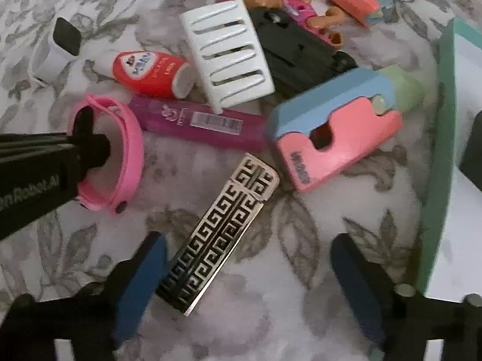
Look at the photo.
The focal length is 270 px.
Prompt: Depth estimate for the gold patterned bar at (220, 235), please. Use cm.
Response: ~11.3 centimetres.

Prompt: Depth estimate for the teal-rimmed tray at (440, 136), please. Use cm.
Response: ~12.2 centimetres.

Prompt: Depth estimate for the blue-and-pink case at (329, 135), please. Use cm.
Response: ~11.7 centimetres.

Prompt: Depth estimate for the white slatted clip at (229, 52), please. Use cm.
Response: ~11.3 centimetres.

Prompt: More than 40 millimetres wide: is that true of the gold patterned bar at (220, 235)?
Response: No.

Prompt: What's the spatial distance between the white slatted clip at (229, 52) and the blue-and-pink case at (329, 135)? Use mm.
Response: ~58 millimetres.

